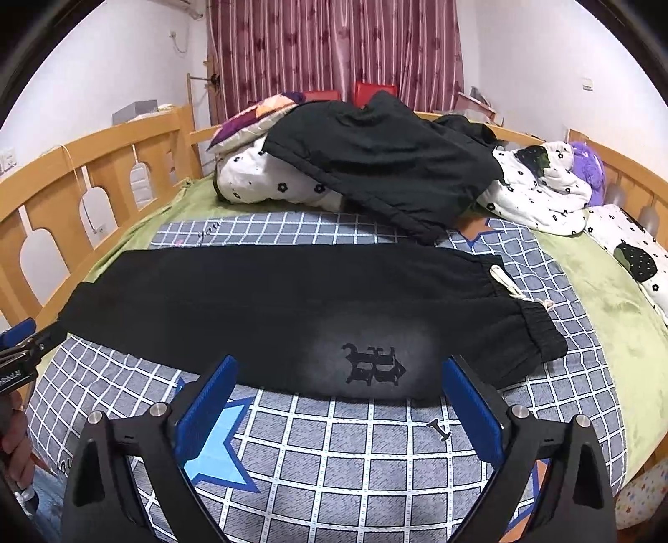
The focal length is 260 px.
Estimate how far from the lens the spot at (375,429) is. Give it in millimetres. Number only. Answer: 240
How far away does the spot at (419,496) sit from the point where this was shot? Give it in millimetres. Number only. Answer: 175
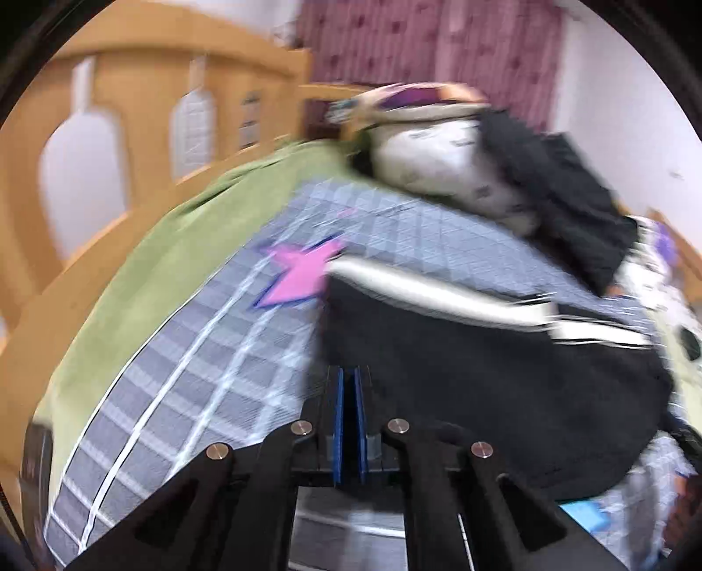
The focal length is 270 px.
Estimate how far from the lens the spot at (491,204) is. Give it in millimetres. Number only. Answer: 522
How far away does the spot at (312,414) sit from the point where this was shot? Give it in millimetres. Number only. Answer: 80
